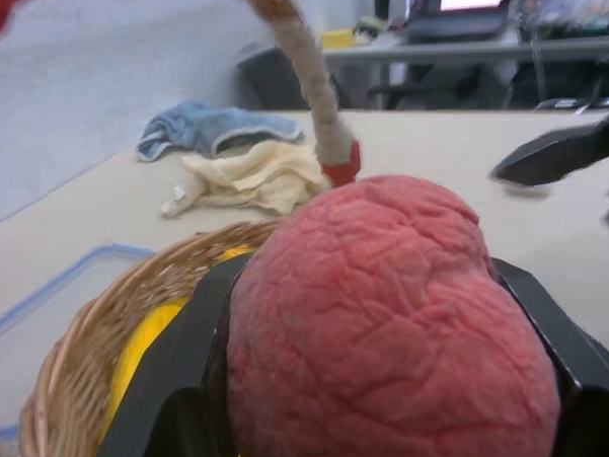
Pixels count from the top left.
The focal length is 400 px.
Q: Camera-to-surface at (x=406, y=233) range in cm? Format: JSON
A: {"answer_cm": 6.1}
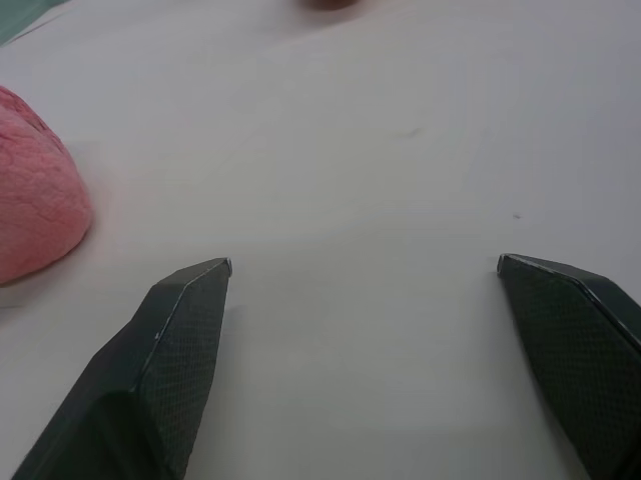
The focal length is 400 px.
Q: Camera-to-surface at (x=160, y=297) range in cm? Format: JSON
A: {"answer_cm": 7.1}
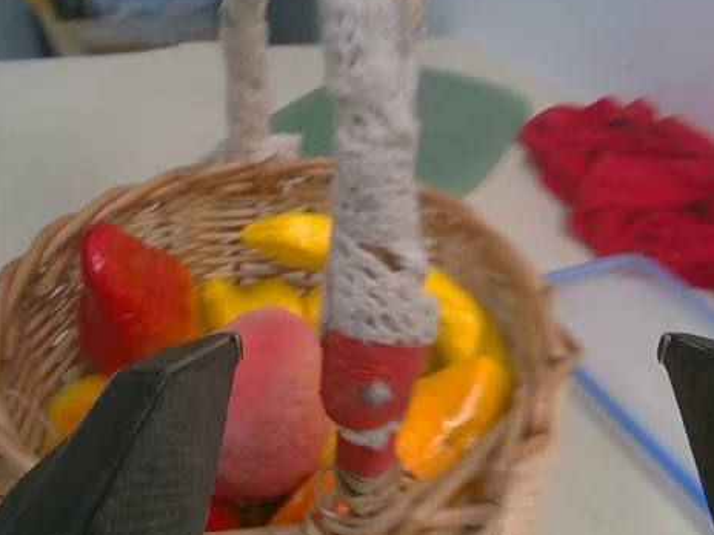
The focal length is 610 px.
Q: Camera-to-surface at (x=650, y=119) range in cm? Format: JSON
A: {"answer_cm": 58.4}
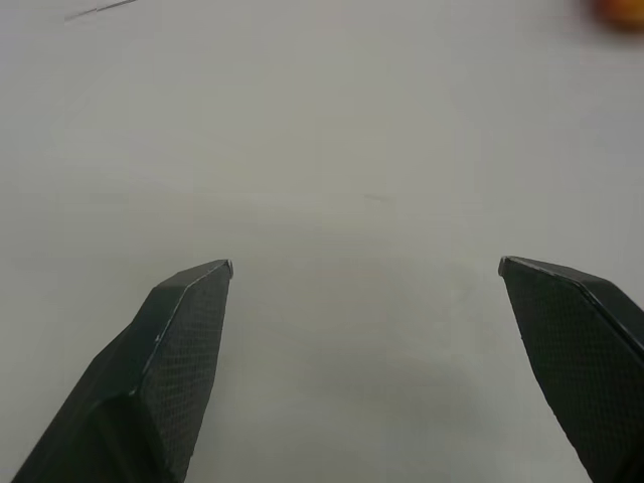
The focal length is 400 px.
Q: Camera-to-surface at (x=574, y=423) range in cm? Format: JSON
A: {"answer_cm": 7.1}
